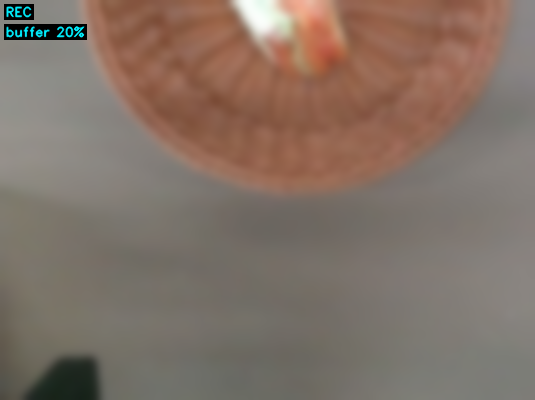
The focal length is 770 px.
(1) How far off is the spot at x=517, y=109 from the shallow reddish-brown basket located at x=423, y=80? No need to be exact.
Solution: About 8 cm, straight-line.
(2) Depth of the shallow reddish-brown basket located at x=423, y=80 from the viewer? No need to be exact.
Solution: Maybe 55 cm.
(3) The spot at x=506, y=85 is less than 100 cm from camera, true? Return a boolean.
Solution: true
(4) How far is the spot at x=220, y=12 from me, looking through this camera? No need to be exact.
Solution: Roughly 56 cm.
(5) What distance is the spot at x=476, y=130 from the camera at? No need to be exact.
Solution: About 58 cm from the camera.
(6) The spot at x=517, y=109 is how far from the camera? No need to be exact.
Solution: It's about 57 cm away.
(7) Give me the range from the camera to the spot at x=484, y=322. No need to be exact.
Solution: 64 cm or so.
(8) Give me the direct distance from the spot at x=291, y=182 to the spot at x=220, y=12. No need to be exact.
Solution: The distance is about 14 cm.
